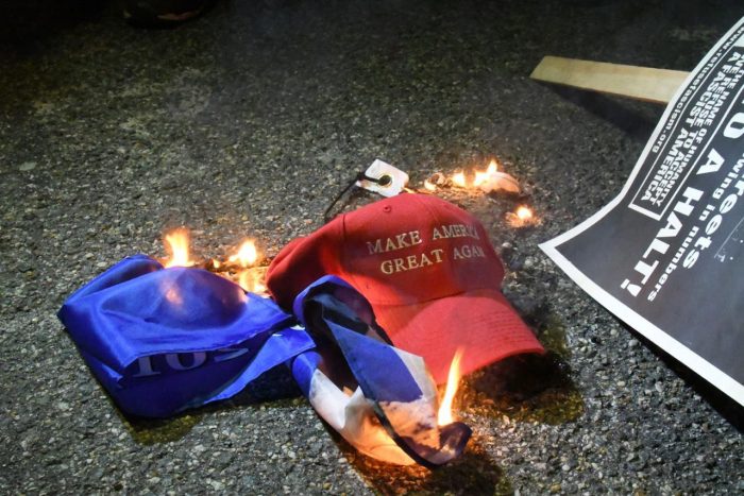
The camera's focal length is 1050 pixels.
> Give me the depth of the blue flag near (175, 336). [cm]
~94.5 cm.
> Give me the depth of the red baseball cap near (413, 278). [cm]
~95.9 cm.
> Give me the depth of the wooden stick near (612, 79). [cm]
~130.3 cm.
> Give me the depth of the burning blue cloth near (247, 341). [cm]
~97.0 cm.
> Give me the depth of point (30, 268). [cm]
~111.2 cm.
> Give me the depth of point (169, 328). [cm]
~95.0 cm.
